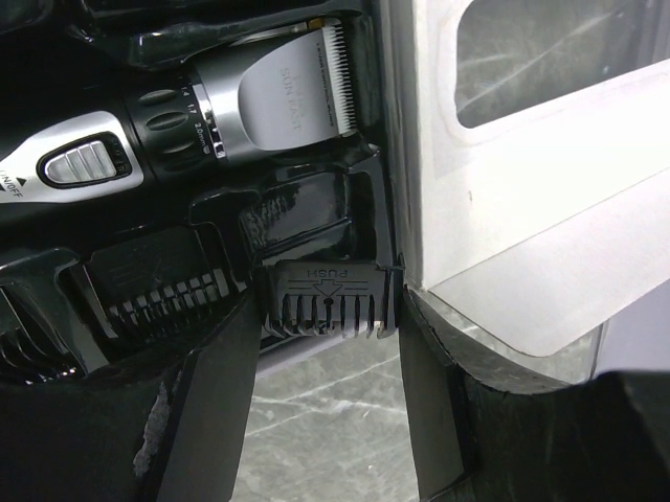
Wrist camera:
Can you tell how far the spot at pixel (461, 42) is from the camera?
20.8 cm.
Of the spot at pixel (402, 328) and the spot at pixel (363, 485), which is a longer way from the camera?
The spot at pixel (363, 485).
Does the camera see the spot at pixel (61, 53) at a greater distance than the spot at pixel (68, 305)? Yes or no?
No.
How far is the spot at pixel (186, 304) from where the picture was taken?
15.5 cm.
